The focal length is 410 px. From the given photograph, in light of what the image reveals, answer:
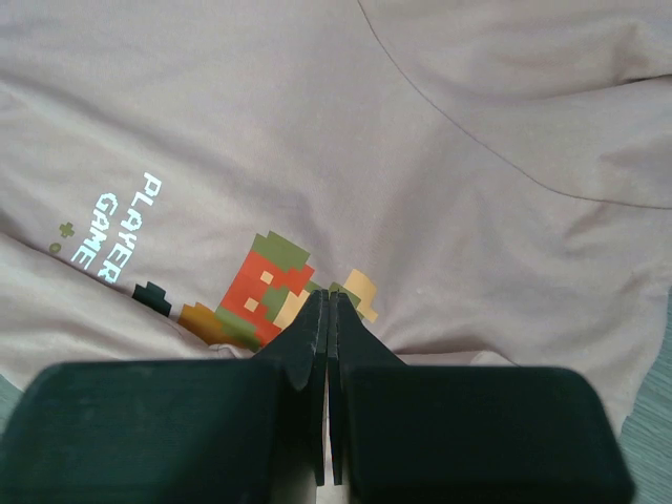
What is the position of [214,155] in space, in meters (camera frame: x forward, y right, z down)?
(0.250, -0.075, -0.058)

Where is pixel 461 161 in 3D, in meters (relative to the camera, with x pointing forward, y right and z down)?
(0.226, 0.068, -0.050)

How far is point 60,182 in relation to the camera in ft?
0.881

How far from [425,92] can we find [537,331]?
0.148 meters

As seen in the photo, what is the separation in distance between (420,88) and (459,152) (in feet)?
0.135

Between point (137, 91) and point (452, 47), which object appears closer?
point (452, 47)

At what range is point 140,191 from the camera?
0.858 ft

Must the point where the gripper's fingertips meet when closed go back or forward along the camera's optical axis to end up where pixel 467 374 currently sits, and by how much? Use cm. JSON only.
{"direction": "back", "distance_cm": 11.5}

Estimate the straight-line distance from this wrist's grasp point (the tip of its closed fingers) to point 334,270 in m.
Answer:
0.098

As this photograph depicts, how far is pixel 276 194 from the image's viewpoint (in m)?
0.247

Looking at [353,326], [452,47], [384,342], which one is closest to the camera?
[353,326]

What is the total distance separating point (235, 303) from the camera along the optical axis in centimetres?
26.0

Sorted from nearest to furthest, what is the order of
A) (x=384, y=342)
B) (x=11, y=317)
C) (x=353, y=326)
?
(x=353, y=326) < (x=384, y=342) < (x=11, y=317)

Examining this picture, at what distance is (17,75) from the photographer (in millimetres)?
259

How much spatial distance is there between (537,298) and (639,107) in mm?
109

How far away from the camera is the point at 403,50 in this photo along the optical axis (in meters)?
0.224

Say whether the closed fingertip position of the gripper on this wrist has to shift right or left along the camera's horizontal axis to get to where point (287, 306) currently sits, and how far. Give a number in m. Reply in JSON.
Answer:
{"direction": "left", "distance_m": 0.028}

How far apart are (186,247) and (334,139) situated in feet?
0.379

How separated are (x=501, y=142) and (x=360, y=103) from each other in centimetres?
8.0

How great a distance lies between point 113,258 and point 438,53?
9.29 inches

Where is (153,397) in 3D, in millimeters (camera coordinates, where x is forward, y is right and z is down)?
(33, -15, 12)

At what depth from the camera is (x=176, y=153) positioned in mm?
253

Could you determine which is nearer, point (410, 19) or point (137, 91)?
point (410, 19)

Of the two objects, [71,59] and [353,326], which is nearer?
[353,326]

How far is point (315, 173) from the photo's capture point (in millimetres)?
242

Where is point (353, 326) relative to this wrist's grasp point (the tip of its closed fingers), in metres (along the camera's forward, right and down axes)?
(-0.043, 0.007, 0.001)

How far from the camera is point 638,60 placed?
198 millimetres
